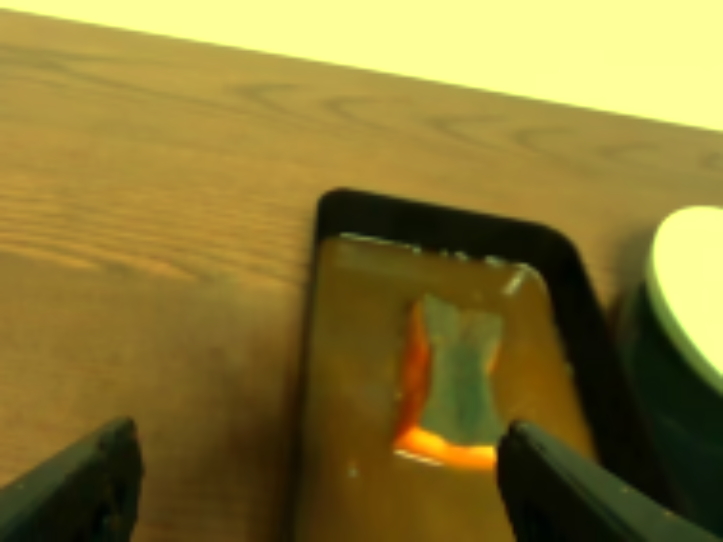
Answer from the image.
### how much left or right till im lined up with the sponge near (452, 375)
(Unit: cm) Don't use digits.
Right eight centimetres

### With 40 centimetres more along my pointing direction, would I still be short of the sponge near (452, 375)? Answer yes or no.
No

